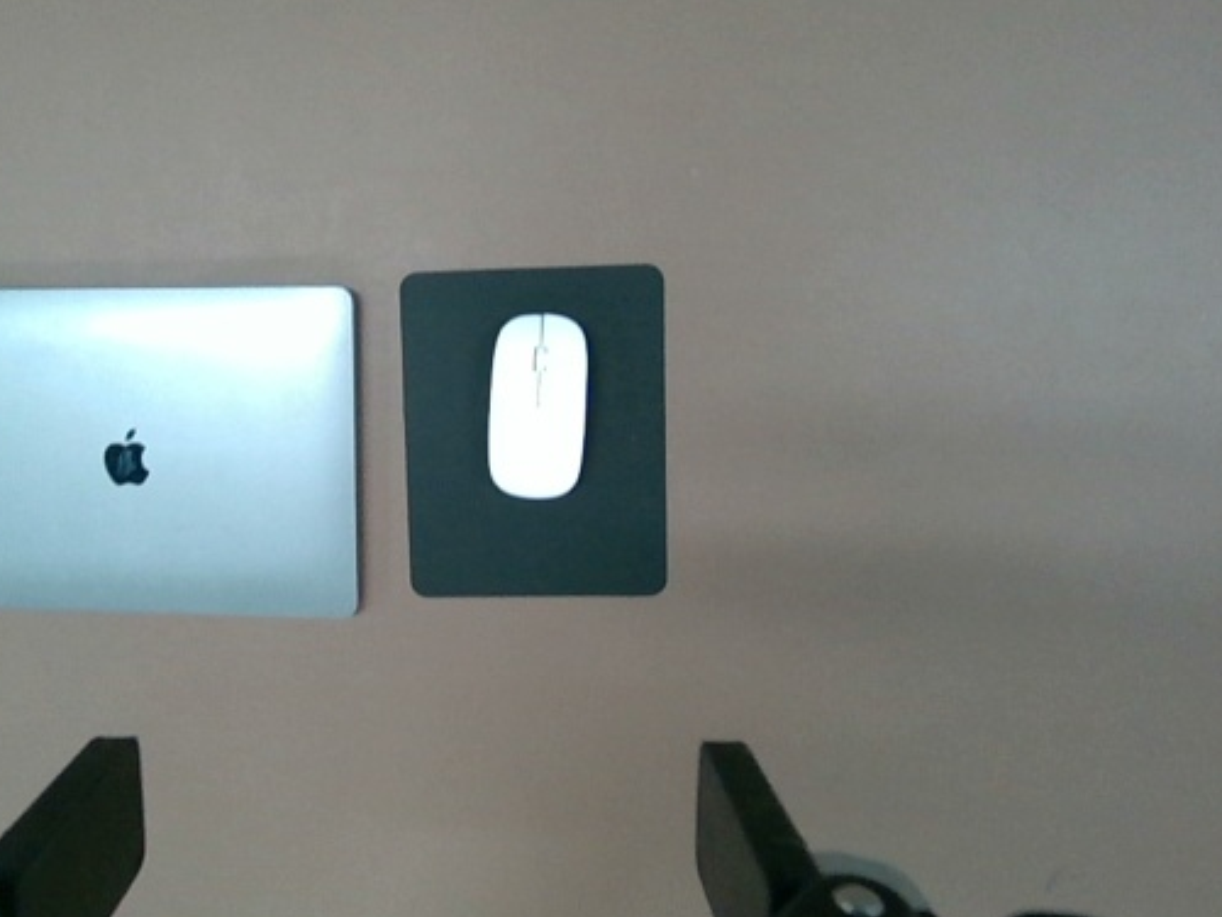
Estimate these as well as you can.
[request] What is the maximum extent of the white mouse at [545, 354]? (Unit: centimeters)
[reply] 11.4 centimeters.
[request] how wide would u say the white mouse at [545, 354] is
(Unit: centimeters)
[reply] 5.8 centimeters.
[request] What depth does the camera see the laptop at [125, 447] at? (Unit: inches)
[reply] 24.1 inches.
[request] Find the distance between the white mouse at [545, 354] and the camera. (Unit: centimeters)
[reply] 57.7 centimeters.
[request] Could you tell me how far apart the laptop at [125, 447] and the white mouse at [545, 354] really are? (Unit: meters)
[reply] 0.278 meters.
